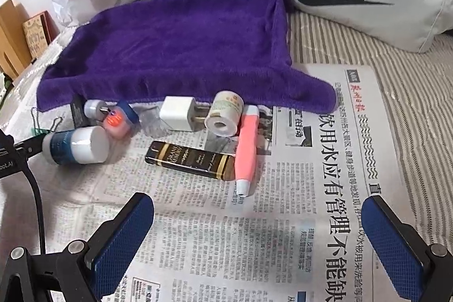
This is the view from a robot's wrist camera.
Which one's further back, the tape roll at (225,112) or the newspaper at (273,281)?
the tape roll

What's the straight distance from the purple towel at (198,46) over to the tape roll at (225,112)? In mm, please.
150 mm

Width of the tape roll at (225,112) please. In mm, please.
28 mm

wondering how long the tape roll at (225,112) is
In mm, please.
41 mm

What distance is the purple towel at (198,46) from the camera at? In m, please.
0.309 m

